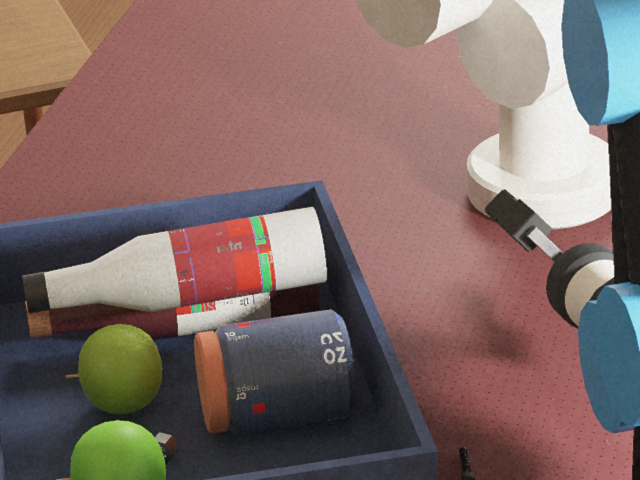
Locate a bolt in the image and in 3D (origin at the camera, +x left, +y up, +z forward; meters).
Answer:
[465,465], at (-0.105, -0.163, 1.540)

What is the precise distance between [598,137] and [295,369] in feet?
1.814

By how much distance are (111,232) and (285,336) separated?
0.258 meters

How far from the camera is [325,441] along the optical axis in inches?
62.21

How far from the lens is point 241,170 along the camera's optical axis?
1963 mm

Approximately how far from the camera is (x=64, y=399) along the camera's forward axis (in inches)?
64.73

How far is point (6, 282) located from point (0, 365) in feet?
0.315

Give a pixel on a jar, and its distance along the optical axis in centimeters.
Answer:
(275, 372), 154.8 centimeters

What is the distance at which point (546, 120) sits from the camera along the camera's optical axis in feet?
5.963

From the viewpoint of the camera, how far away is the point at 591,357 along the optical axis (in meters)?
1.434

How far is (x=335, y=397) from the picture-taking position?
5.119 feet

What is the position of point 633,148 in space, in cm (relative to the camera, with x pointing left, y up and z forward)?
(-19.2, 5.6, 130.1)

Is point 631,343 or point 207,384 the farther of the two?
point 207,384

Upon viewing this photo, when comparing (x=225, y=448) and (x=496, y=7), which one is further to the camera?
(x=496, y=7)

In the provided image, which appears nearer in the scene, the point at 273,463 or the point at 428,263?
the point at 273,463

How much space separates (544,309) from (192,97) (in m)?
0.520

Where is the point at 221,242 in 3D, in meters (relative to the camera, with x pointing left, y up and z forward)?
(0.076, -0.002, 1.631)

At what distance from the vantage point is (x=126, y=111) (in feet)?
6.824

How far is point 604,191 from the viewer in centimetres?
184.2
